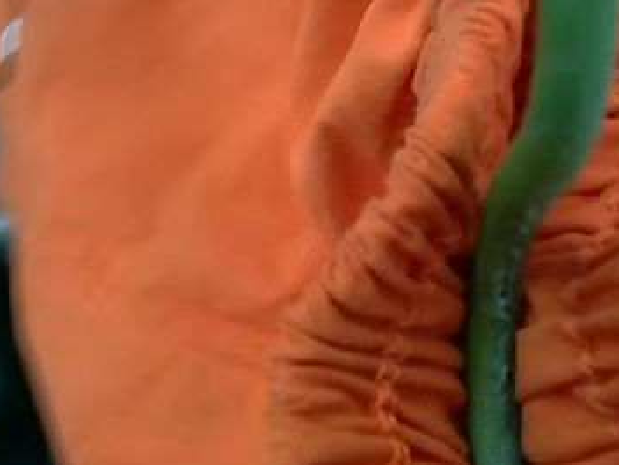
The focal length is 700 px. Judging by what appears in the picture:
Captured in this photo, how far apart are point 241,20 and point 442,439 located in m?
0.12

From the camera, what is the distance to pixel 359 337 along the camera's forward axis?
3.73 inches

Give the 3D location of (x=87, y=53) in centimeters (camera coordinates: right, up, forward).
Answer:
(-5.9, 4.8, 18.9)

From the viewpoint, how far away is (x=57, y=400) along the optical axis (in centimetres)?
17.8

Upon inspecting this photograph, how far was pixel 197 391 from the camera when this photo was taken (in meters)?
0.16

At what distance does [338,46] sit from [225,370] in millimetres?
76

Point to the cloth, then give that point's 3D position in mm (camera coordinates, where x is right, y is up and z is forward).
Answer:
(370, 289), at (8, -8, 94)

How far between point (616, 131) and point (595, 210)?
13 mm

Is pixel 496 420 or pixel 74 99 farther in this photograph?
pixel 74 99

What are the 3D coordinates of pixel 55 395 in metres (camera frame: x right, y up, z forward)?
(-0.061, -0.039, 0.178)

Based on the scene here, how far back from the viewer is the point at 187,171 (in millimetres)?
175

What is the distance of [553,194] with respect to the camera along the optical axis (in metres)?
0.09

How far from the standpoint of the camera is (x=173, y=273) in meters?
0.17

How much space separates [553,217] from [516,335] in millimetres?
17

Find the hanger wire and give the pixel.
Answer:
(544, 111)

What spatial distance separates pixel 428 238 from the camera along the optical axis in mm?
95

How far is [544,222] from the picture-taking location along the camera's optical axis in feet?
0.31

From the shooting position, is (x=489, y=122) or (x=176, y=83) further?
(x=176, y=83)
